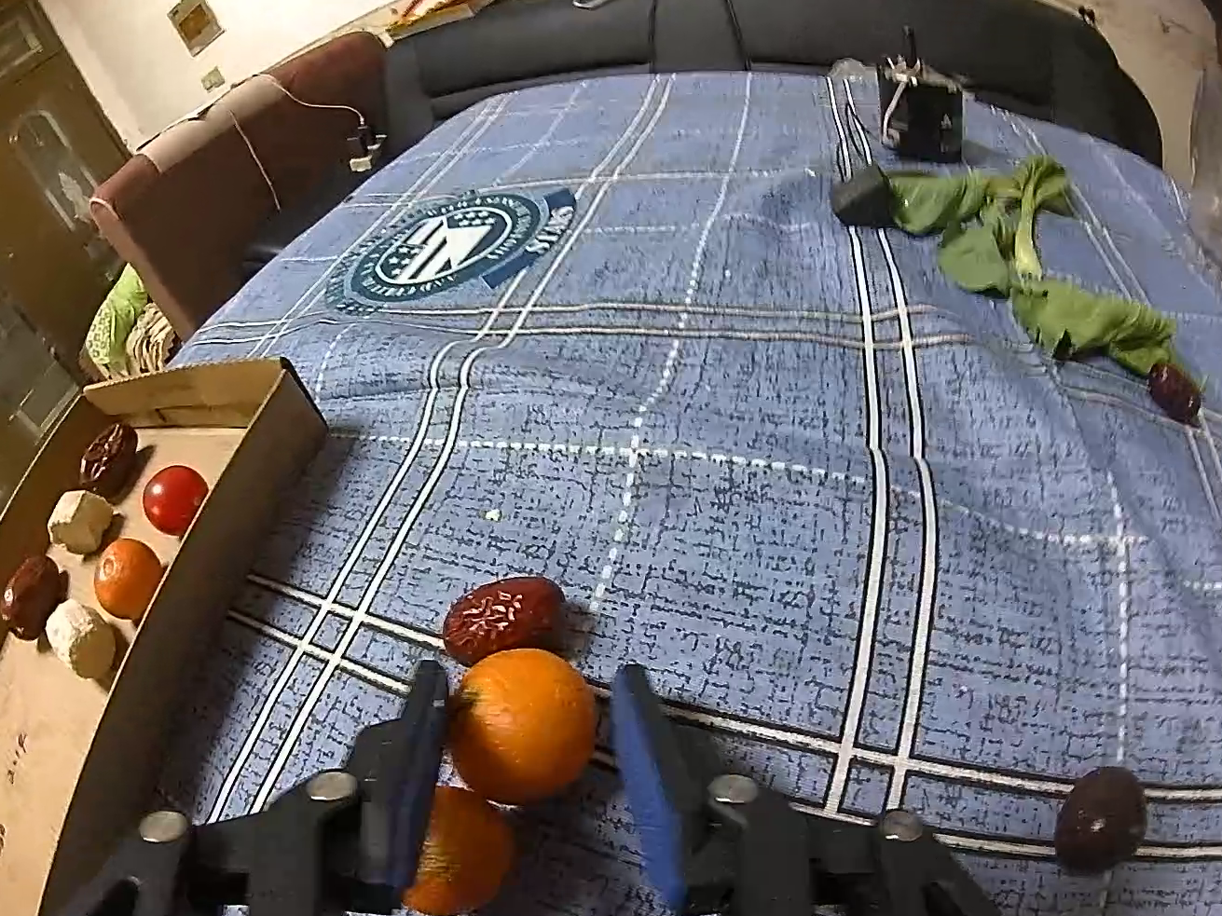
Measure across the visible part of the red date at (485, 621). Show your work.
Actual size: about 3.3 cm
Endpoints: (439, 628), (568, 611)
Apparent size = sqrt((568 - 439)^2 + (628 - 611)^2) = 130 px
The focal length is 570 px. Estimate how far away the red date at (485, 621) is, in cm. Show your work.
Distance from the camera = focal length * actual size / apparent size = 570 * 3.3 / 130 = 14.5 cm
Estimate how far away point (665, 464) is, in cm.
16.1
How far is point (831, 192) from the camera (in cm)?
21.1
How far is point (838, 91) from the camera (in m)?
0.31
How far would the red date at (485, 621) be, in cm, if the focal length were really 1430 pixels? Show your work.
Distance from the camera = focal length * actual size / apparent size = 1430 * 3.3 / 130 = 36.3 cm
